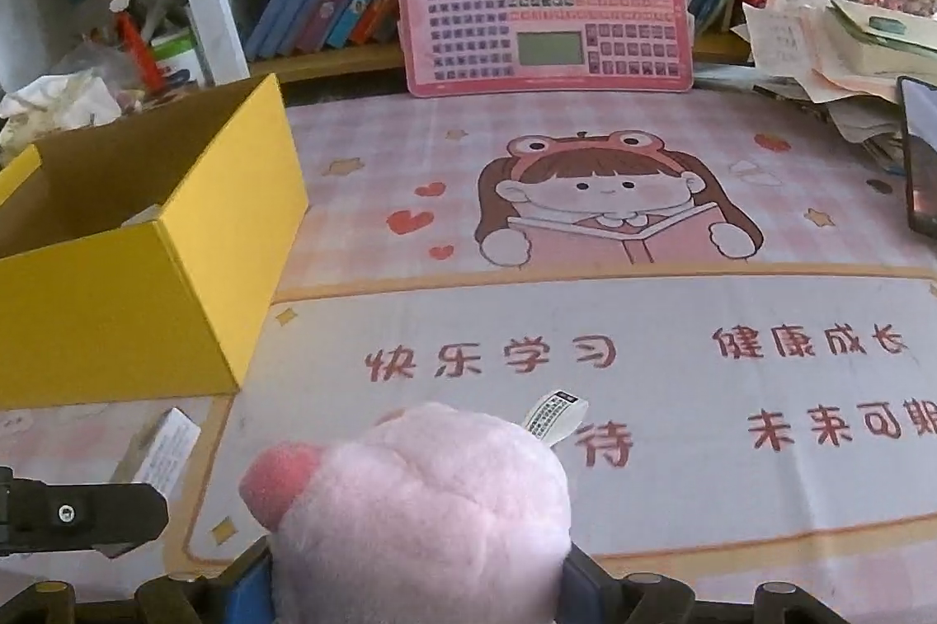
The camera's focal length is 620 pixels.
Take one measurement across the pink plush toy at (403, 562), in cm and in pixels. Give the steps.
Physical span ≈ 5.9 cm
Endpoints: (273, 569), (567, 555)
Apparent span = √((567 - 273)² + (569 - 555)²) = 294 px
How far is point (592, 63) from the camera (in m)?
0.575
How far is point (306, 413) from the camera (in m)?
0.329
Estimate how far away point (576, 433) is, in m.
0.293
